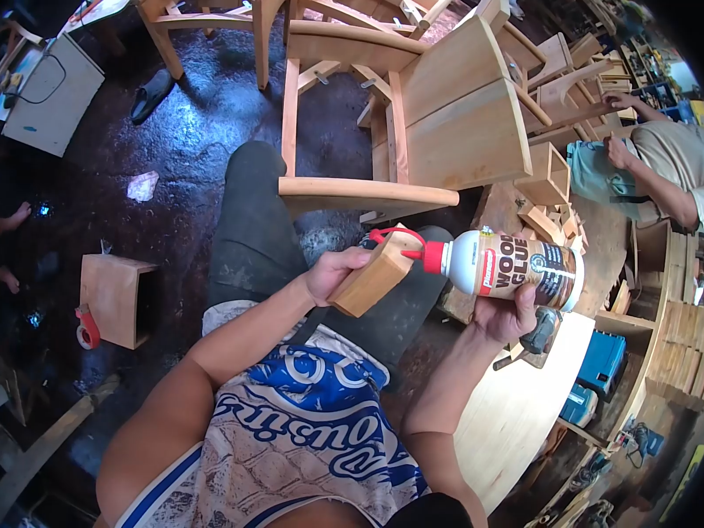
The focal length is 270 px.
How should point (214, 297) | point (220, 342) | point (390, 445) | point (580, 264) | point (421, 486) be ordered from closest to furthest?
point (580, 264) → point (421, 486) → point (390, 445) → point (220, 342) → point (214, 297)

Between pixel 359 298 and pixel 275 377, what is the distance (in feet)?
0.563

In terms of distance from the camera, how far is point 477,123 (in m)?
0.453

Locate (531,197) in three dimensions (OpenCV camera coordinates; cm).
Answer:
(55.7, -21.0, 68.0)

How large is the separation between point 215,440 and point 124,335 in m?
0.884

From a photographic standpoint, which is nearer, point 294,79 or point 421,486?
point 421,486

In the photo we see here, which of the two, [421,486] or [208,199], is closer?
[421,486]

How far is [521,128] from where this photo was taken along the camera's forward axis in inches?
14.61

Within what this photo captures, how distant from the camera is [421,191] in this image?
0.515 m

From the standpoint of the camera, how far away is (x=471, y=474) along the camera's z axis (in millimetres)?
1184

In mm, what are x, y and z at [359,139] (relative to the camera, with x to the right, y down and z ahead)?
(39, -547, 1105)

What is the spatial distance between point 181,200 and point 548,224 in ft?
4.198

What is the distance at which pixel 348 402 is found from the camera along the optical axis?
13.79 inches

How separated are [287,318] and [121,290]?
77.9 cm

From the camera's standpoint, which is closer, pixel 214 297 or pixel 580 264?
pixel 580 264

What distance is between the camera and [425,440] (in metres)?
0.349

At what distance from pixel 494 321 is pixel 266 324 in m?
0.305

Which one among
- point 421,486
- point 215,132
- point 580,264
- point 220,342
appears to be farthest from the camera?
point 215,132

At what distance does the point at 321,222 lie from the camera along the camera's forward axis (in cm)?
106.6

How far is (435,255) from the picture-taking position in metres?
0.283

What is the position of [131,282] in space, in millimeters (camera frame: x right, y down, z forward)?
(-762, 54, 707)

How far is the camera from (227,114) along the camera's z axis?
955 mm

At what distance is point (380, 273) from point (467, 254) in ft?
0.342
